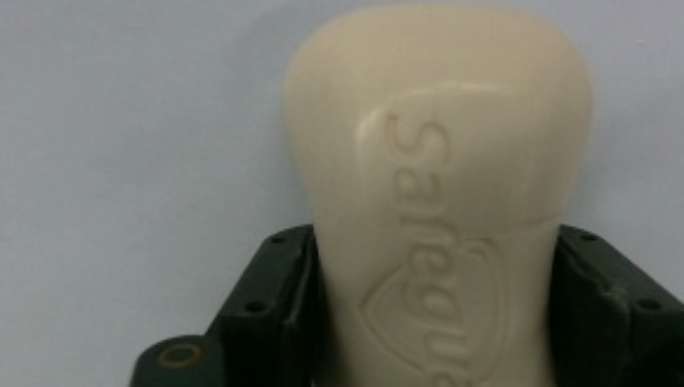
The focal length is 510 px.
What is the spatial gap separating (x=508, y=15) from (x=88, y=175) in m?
0.086

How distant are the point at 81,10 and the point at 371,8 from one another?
0.184 feet

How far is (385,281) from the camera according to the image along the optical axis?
76 millimetres

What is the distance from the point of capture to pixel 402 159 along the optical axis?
0.072 meters

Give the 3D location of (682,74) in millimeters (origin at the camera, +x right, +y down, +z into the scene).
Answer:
(70, -25, 101)

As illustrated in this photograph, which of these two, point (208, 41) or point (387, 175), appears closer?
point (387, 175)

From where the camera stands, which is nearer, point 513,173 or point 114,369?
point 513,173

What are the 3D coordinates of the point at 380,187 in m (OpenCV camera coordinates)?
(0.006, -0.001, 0.073)

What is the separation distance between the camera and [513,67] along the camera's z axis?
0.075m

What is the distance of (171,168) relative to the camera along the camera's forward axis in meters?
0.108

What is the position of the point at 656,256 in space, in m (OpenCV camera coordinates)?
(0.068, 0.013, 0.105)

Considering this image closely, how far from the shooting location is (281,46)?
0.104 metres

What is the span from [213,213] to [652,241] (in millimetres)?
94

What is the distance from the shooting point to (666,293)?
6.7 cm

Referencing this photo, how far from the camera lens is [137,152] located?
0.108m

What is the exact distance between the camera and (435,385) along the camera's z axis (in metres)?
0.076

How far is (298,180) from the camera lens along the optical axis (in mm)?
107

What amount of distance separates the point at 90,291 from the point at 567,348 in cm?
9.5

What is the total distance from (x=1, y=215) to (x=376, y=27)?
0.283ft

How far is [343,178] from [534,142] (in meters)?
0.028
